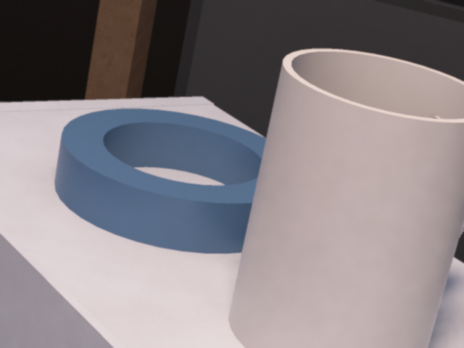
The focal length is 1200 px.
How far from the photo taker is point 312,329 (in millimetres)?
424

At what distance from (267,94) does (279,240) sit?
438mm

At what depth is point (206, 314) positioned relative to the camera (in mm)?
463

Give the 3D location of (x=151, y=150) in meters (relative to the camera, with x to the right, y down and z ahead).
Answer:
(-0.040, -0.012, 0.592)

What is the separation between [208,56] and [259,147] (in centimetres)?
28.7

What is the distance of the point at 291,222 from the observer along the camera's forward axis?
419mm

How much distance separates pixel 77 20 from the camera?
343.2cm

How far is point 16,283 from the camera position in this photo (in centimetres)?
48.5

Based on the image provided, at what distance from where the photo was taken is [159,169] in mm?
596

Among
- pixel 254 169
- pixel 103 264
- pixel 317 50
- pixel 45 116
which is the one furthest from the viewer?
pixel 45 116

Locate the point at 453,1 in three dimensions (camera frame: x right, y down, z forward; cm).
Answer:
(61.5, -48.0, 332.3)

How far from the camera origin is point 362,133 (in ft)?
1.302

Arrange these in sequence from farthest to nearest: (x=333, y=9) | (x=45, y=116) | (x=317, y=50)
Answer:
(x=333, y=9), (x=45, y=116), (x=317, y=50)

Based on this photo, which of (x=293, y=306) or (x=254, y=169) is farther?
(x=254, y=169)

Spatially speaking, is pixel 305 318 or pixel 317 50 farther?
pixel 317 50

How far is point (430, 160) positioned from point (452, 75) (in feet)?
1.395

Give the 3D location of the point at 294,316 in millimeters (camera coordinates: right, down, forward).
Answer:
(22, 51, 425)

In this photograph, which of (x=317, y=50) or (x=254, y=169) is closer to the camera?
(x=317, y=50)

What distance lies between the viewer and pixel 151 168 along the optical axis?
59.5cm

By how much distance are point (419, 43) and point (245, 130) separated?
0.253 m

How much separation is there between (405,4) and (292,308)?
42.8 cm

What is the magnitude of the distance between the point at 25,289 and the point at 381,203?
157 mm

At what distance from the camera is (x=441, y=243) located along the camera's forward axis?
422mm
